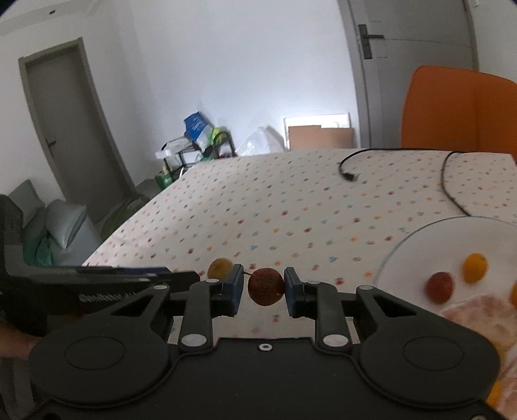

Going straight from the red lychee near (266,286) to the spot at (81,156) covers 106.3 inches.
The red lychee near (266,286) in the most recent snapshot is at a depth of 4.9 inches.
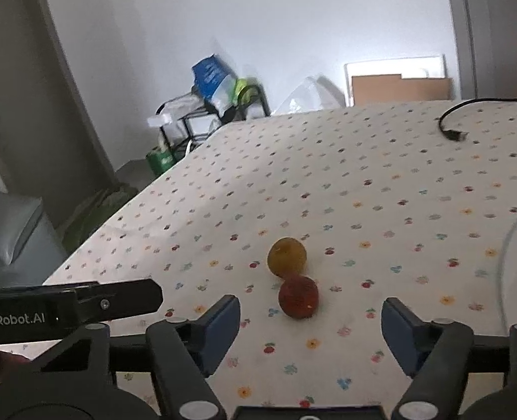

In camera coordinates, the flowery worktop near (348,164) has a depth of 14.2 inches.
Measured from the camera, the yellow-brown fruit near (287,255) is 9.7 inches away.
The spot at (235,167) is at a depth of 17.7 inches.
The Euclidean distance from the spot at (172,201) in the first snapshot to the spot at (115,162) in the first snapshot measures 97.2 inches.
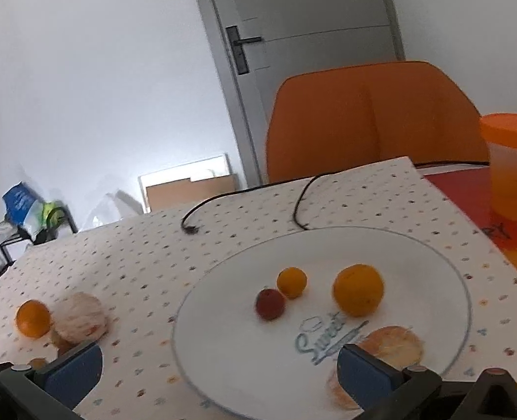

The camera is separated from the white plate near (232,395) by 7.8 inches.
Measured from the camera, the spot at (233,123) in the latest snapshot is 67.7 inches away.
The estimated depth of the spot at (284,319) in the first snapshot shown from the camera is 7.2 inches.
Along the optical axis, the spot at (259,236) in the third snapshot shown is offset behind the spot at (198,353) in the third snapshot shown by 8.0 inches.
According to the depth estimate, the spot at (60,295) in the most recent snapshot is 16.0 inches from the camera.
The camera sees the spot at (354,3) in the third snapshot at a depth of 59.0 inches.
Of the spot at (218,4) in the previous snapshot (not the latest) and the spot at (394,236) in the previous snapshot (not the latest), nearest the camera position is the spot at (394,236) in the previous snapshot (not the latest).
